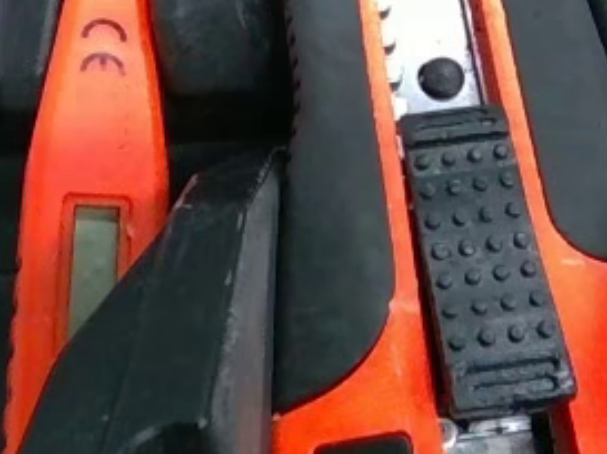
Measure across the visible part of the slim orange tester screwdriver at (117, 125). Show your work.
Real size ≈ 1.6 cm
Opposite edges: (37, 117), (164, 130)
Size in pixels = √((164 − 37)² + (130 − 117)²) = 128 px
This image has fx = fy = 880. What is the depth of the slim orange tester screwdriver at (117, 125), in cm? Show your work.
Depth = focal length × real size ÷ size in pixels = 880 × 1.6 ÷ 128 = 11.0 cm
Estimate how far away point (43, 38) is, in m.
0.114
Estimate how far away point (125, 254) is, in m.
0.097
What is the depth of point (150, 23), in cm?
11.3
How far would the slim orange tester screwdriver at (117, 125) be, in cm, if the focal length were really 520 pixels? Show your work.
Depth = focal length × real size ÷ size in pixels = 520 × 1.6 ÷ 128 = 6.5 cm
